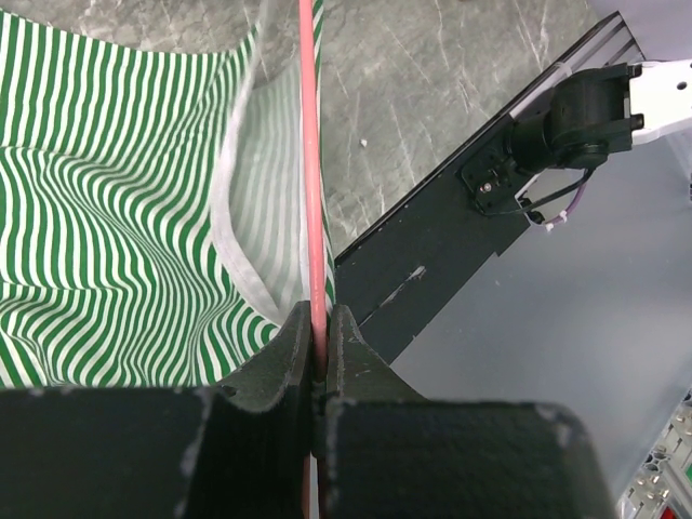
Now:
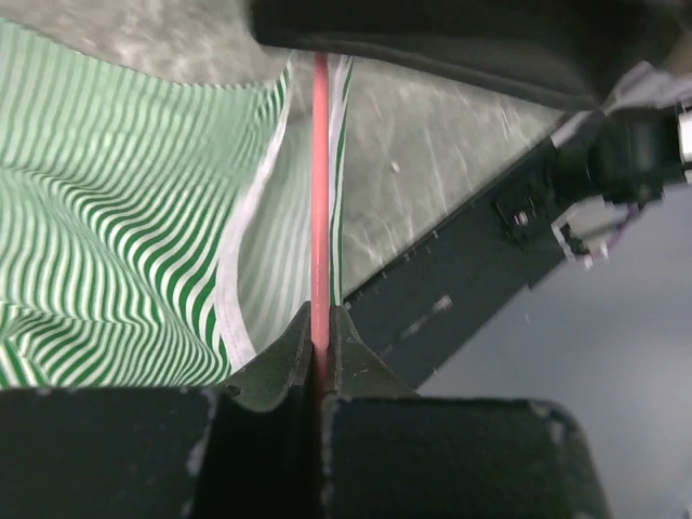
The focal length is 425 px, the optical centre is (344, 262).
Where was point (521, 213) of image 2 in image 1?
[485, 183]
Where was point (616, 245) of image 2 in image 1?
[574, 209]
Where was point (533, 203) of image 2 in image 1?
[496, 173]
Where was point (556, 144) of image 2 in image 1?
[514, 116]
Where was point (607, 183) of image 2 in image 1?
[562, 147]
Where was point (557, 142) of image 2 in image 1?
[515, 115]
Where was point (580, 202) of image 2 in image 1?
[538, 170]
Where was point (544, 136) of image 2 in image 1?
[502, 110]
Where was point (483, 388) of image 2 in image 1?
[460, 351]
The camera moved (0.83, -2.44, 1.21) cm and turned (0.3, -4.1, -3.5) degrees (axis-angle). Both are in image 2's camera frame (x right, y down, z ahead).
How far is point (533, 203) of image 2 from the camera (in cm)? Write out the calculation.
Match in image 1: (496, 173)
Lens distortion: small
With the camera's turn undone = (496, 173) rotated by (-0.3, 4.1, 3.5) degrees = (536, 183)
Disparity in y = 183 - 203 = -20 px
Pixels from centre = 183 - 262 = -79 px
Depth = (focal length * move down - pixels from centre * move ahead) / disparity = (425 * (-2.44) - (-79) * 1.21) / (-20) = (-1037 - (-95.59)) / (-20) = -941.41 / (-20) = 47.1 cm
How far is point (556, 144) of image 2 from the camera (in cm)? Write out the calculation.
Match in image 1: (514, 116)
Lens distortion: small
With the camera's turn undone = (514, 116) rotated by (-0.3, 4.1, 3.5) degrees = (559, 126)
Disparity in y = 126 - 144 = -18 px
Pixels from centre = 126 - 262 = -136 px
Depth = (focal length * move down - pixels from centre * move ahead) / disparity = (425 * (-2.44) - (-136) * 1.21) / (-18) = (-1037 - (-164.56)) / (-18) = -872.44 / (-18) = 48.5 cm
